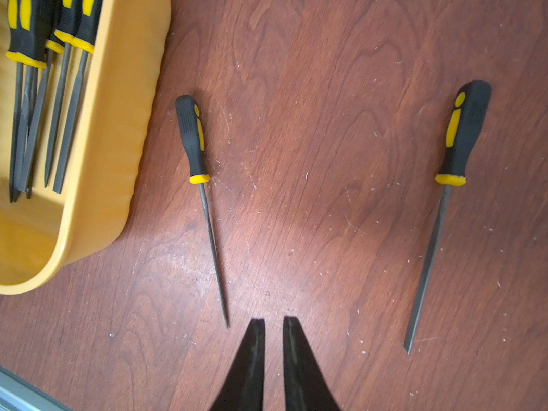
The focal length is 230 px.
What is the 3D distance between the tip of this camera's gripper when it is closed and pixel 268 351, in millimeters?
112

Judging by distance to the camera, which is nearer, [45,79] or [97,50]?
[97,50]

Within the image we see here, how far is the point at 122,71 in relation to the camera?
13.9 cm

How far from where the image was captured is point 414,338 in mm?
173

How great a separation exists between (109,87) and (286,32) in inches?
4.81

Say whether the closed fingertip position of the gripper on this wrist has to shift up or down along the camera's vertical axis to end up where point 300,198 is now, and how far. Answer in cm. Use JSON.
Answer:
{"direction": "up", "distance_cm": 5.4}

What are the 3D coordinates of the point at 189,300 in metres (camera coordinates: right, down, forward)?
(-0.071, 0.075, 0.197)

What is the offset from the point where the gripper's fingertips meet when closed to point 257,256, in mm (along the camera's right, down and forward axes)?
(-15, -12, 89)

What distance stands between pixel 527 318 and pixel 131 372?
0.318m

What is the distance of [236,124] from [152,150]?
74 mm

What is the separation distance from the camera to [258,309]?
7.41 inches

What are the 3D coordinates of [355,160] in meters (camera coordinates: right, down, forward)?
(0.060, -0.031, 0.167)

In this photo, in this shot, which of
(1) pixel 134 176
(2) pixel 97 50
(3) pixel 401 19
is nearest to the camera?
(2) pixel 97 50

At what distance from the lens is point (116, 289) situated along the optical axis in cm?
20.7

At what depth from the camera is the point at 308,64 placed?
167 millimetres

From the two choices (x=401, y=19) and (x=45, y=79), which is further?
(x=45, y=79)

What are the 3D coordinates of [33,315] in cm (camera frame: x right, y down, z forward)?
(-23.1, 9.8, 22.4)

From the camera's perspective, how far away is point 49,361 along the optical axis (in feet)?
0.740

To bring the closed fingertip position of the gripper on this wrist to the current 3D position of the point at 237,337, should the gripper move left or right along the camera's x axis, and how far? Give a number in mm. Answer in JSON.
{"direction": "left", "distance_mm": 32}

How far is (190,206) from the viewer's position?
0.622 ft

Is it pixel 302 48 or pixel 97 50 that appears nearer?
pixel 97 50

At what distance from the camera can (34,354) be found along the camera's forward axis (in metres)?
0.227

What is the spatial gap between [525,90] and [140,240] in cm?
30.1

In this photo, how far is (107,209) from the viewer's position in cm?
16.3

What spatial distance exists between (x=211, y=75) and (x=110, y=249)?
0.537 ft

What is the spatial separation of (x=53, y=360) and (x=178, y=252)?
0.555ft

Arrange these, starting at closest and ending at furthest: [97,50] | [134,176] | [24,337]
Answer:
[97,50] < [134,176] < [24,337]
